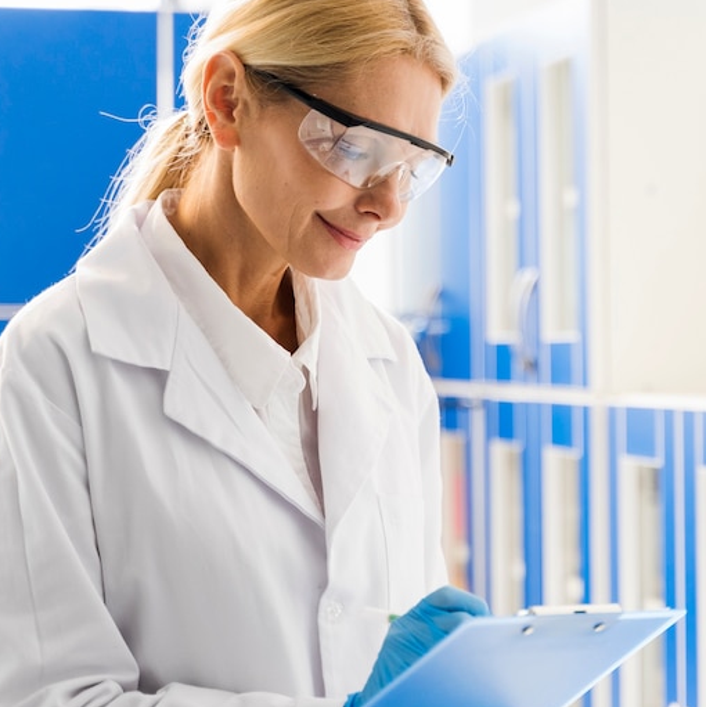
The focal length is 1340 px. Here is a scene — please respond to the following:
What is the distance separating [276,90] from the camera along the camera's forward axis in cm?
124

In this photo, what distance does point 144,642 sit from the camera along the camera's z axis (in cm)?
118

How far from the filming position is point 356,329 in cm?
148

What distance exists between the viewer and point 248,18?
1.27 meters

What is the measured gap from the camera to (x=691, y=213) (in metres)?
2.74

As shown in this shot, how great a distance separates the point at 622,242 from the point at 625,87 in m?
0.31

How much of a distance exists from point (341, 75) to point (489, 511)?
2.15m

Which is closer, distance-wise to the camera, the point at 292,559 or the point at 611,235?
the point at 292,559

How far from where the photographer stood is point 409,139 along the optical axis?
1.22 m

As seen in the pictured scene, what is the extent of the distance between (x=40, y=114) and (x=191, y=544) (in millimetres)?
1341

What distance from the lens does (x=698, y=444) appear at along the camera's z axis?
7.59ft

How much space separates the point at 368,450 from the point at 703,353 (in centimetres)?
158

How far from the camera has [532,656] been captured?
99 cm

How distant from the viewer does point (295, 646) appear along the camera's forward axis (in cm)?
123

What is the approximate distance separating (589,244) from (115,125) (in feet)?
3.22

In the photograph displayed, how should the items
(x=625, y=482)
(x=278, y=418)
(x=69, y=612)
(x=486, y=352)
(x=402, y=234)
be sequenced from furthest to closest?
(x=402, y=234) → (x=486, y=352) → (x=625, y=482) → (x=278, y=418) → (x=69, y=612)

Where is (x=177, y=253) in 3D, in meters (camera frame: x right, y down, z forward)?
(-0.17, -0.10, 1.31)

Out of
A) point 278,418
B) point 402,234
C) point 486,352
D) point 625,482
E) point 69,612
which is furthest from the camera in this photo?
point 402,234

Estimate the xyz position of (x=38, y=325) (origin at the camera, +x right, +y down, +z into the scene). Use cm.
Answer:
(-28, -2, 118)

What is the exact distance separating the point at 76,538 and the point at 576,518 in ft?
6.05

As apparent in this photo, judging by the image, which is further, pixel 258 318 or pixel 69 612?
pixel 258 318

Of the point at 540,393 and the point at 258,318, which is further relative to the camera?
the point at 540,393

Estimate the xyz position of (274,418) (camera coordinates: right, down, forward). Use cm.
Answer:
(-8, 6, 134)
